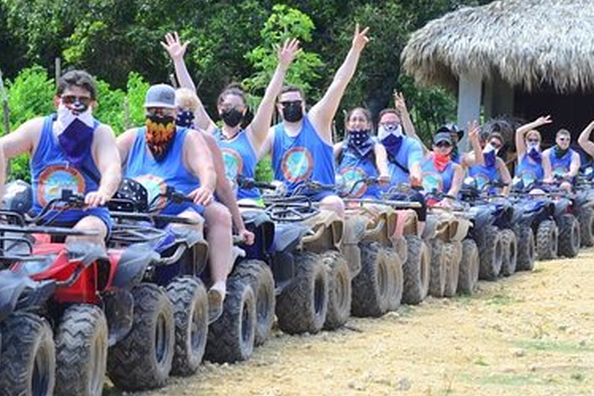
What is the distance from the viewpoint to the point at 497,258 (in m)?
18.8

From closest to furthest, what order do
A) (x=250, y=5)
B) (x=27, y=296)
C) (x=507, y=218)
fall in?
(x=27, y=296) → (x=507, y=218) → (x=250, y=5)

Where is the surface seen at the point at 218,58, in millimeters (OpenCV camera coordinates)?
(-1471, -2617, 31616)

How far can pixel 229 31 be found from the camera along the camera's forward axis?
103 feet

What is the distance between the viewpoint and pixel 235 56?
104 ft

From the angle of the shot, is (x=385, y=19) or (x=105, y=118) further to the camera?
(x=385, y=19)

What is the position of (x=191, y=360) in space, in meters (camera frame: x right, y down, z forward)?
(-0.65, 1.00, 10.48)

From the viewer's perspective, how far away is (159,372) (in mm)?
9985

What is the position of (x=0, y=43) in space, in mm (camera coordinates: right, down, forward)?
(-6605, -3437, 37480)

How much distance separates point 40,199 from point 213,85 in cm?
2408

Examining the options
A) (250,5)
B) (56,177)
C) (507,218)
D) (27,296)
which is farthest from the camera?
(250,5)

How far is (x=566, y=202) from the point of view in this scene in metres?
22.9

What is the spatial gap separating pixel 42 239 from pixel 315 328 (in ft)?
14.2

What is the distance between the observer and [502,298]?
17.0 metres

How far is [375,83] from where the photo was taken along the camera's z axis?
33.8m

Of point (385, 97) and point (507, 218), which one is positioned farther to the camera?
point (385, 97)

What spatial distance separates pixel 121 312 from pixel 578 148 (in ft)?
81.7

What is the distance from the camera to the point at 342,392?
1018cm

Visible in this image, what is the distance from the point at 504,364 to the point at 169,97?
9.81 ft

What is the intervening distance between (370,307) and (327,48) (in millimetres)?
17930

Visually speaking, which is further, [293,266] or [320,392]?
[293,266]

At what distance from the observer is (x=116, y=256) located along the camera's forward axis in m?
9.48

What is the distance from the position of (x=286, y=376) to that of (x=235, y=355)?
0.60 metres
